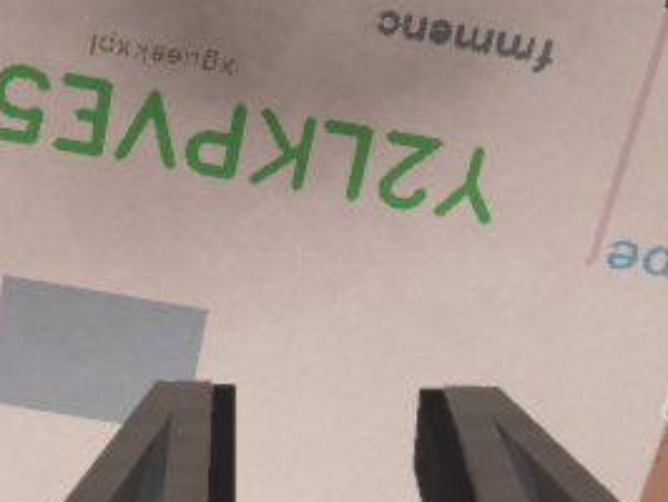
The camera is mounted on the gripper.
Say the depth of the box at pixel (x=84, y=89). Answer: 13.9 centimetres
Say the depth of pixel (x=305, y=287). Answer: 15.2 centimetres
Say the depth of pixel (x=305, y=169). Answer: 14.5 centimetres
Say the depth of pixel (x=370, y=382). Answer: 15.8 centimetres
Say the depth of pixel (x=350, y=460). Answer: 16.2 centimetres
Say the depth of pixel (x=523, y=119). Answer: 14.5 centimetres
